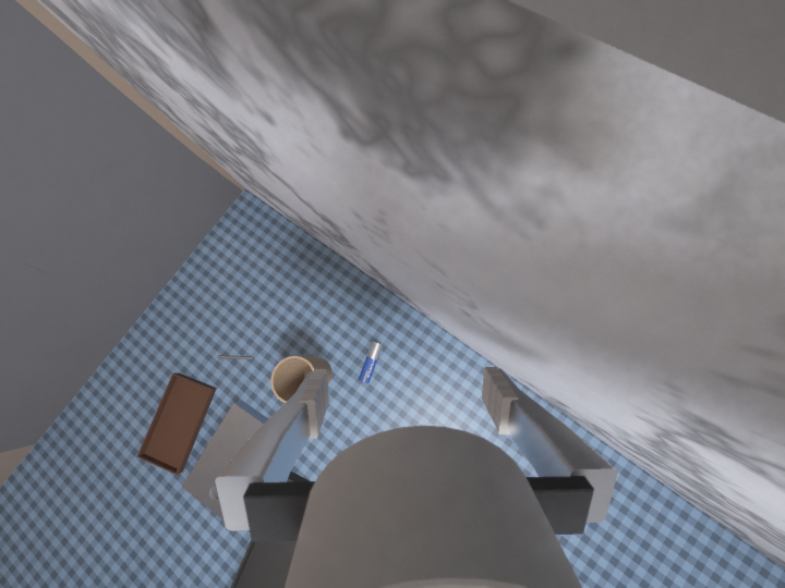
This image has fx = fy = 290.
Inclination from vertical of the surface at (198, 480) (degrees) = 90
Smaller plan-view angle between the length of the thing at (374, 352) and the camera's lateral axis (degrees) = 70
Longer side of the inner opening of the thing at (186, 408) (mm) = 104
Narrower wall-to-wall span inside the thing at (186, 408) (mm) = 56
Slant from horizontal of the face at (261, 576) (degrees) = 0
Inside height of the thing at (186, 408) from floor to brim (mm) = 8
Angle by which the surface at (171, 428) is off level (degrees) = 0
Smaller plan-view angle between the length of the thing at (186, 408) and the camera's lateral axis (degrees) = 72
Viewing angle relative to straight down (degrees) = 11
